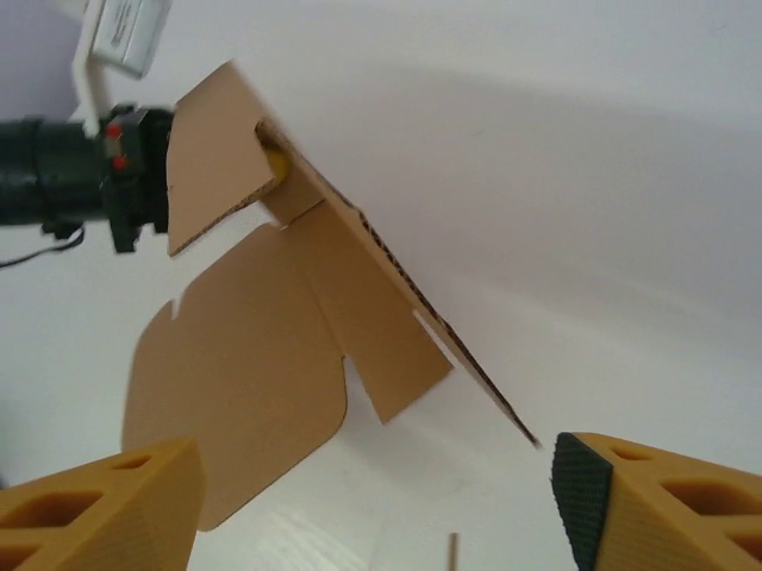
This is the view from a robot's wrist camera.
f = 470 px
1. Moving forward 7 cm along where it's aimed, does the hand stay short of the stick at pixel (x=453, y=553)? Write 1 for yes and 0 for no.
1
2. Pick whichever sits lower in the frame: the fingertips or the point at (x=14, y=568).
The point at (x=14, y=568) is lower in the frame.
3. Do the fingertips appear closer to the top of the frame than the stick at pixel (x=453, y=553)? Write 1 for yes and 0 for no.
1.
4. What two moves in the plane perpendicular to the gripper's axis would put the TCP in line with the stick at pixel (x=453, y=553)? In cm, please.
The in-plane displacement from the gripper axis to the stick at pixel (x=453, y=553) amounts to 3.9 cm right and 18.2 cm down.
